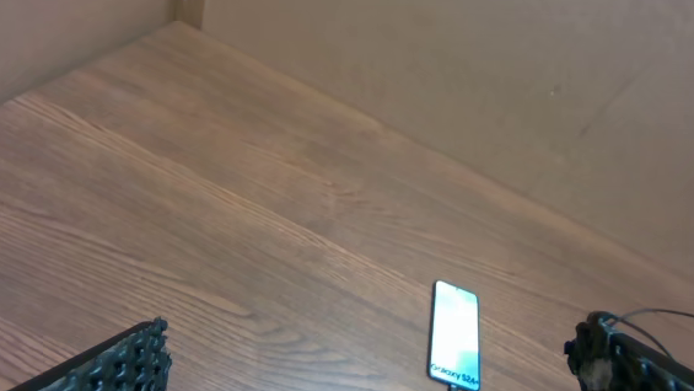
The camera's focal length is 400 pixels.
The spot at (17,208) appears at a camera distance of 49 centimetres.
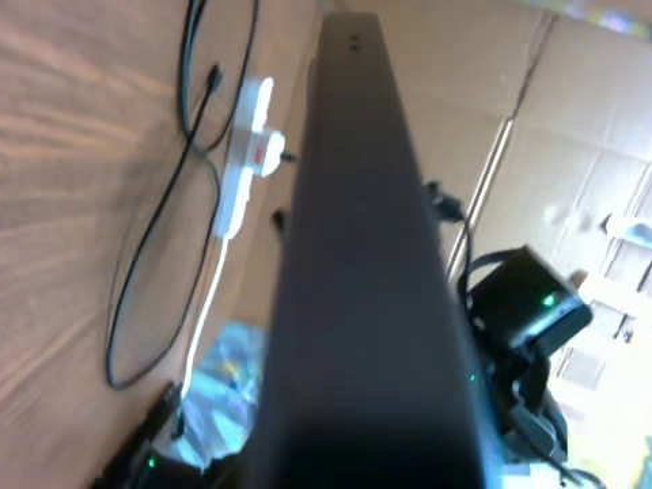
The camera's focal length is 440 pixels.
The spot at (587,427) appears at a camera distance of 103 centimetres.
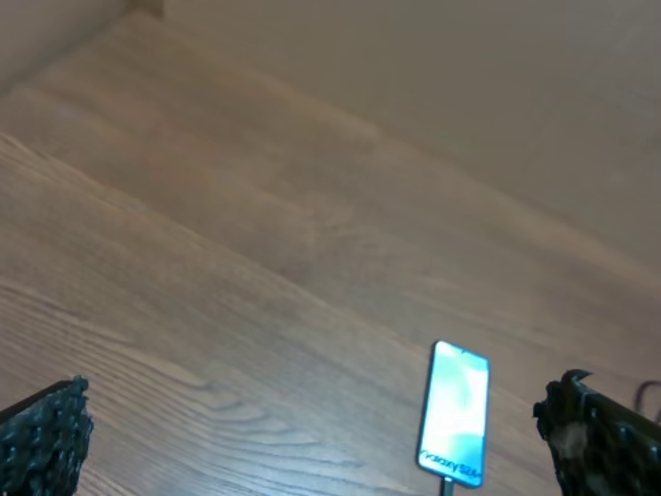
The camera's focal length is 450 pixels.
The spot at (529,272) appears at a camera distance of 71 centimetres.
